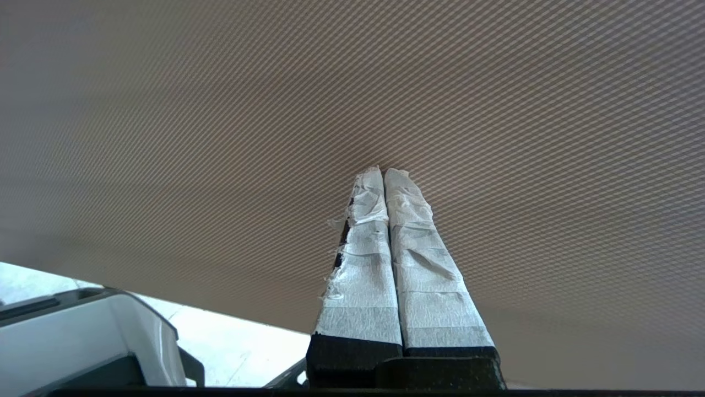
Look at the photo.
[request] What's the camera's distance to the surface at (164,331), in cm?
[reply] 59.4 centimeters
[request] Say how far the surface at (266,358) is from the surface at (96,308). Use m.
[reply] 0.720 meters
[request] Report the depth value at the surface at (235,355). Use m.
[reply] 1.094 meters
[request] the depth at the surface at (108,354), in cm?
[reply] 51.1 centimeters
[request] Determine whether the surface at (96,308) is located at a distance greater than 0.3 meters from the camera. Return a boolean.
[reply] true
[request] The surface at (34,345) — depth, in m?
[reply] 0.434 meters
